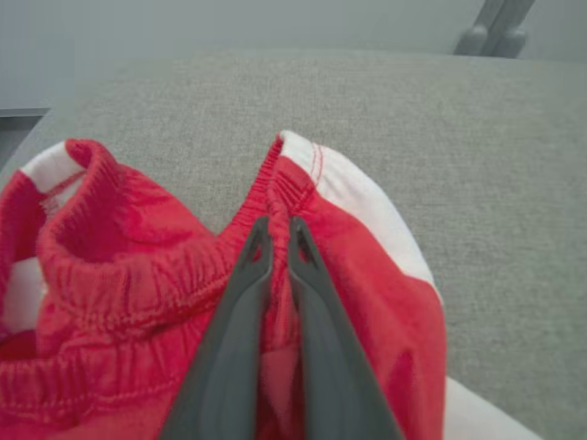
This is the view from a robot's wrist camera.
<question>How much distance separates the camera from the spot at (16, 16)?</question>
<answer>437 mm</answer>
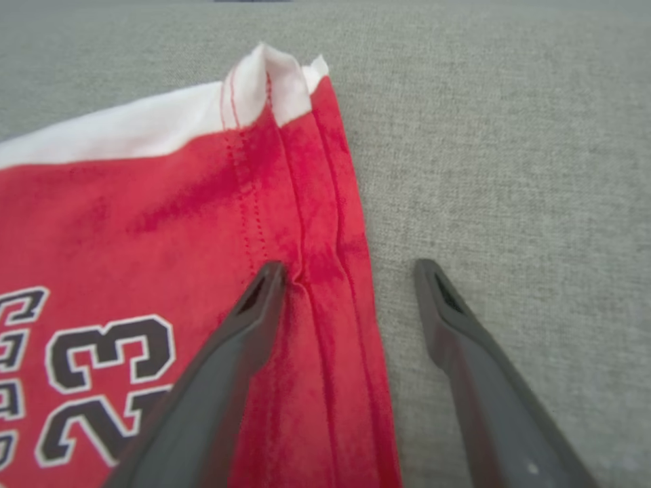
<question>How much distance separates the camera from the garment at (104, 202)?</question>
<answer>104 mm</answer>
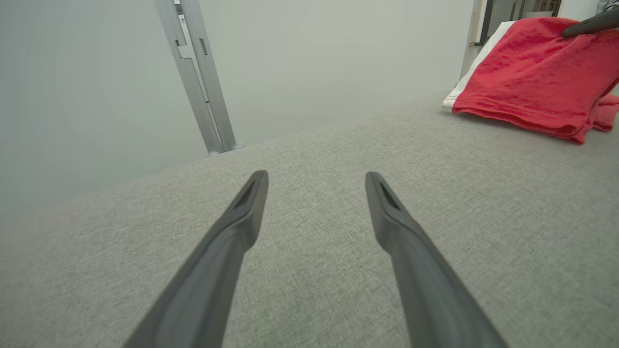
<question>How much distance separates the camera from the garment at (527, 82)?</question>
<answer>267 mm</answer>
